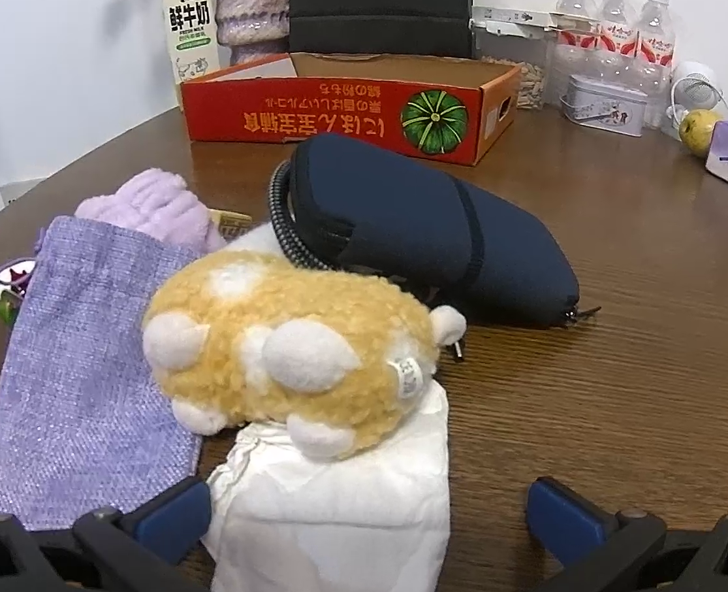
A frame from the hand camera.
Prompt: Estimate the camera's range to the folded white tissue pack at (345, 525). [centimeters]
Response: 12.9

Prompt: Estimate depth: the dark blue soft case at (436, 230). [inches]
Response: 7.1

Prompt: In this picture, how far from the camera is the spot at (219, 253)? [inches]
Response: 6.8

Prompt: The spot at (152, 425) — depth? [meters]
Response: 0.171

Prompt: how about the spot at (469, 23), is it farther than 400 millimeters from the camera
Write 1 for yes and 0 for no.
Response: 1

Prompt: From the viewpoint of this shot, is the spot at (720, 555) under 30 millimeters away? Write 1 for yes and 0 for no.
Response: 0

